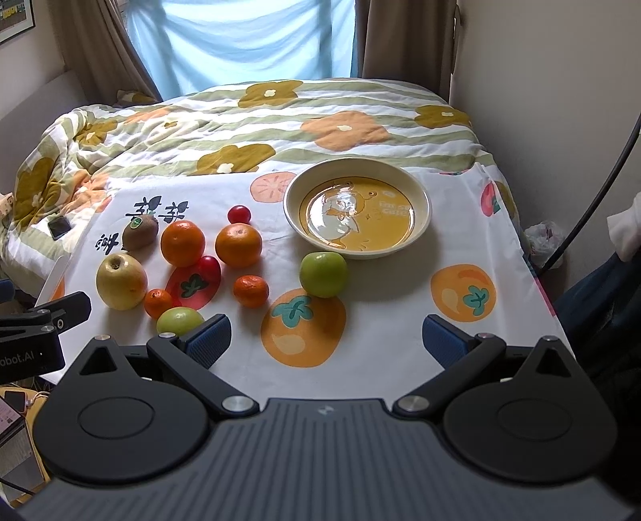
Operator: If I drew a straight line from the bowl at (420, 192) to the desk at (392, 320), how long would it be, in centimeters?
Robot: Around 19.6 centimeters, point to point.
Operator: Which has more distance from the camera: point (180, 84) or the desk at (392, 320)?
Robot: Point (180, 84) is farther.
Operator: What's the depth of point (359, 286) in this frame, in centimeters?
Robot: Roughly 34.8 centimeters.
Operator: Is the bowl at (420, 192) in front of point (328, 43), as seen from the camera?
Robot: Yep
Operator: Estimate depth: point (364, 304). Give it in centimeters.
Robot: Roughly 33.3 centimeters from the viewpoint.
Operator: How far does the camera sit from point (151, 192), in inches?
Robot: Its depth is about 19.1 inches.
